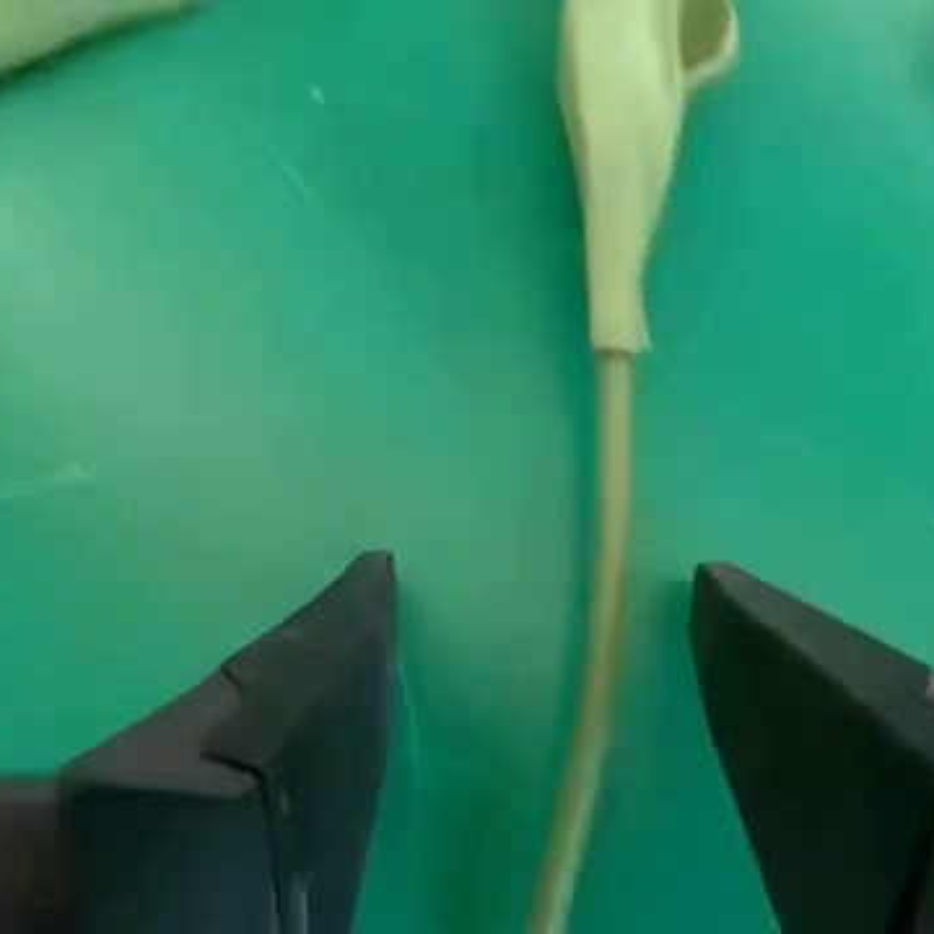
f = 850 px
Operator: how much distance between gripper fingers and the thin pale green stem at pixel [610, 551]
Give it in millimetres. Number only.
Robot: 11
